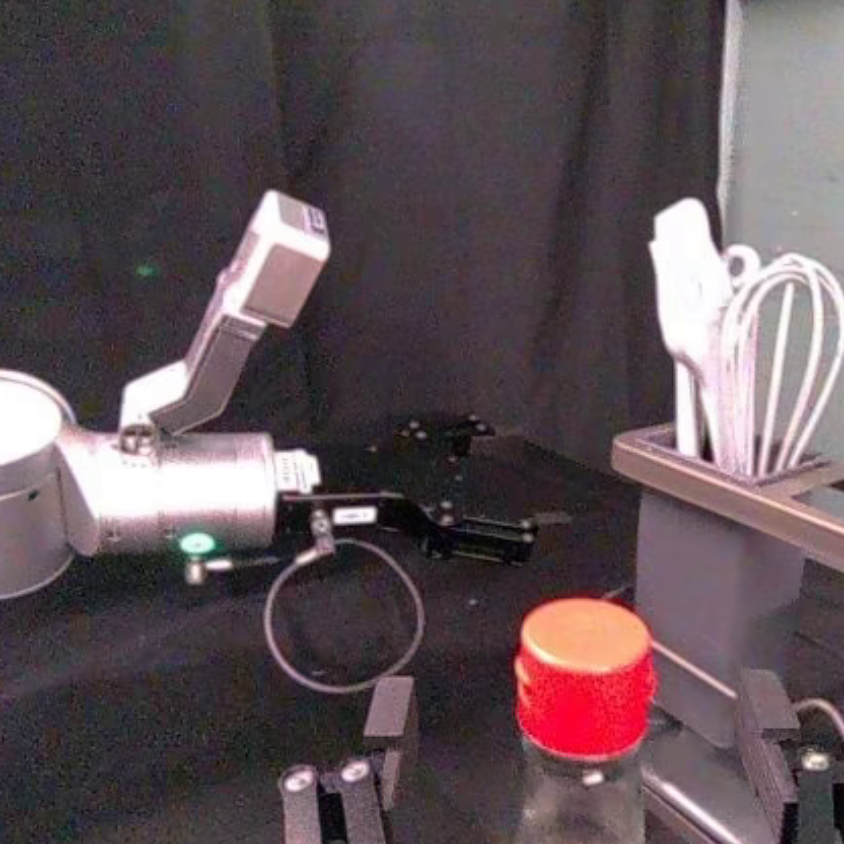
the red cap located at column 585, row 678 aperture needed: 3.1 cm.
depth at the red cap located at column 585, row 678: 16.5 cm.
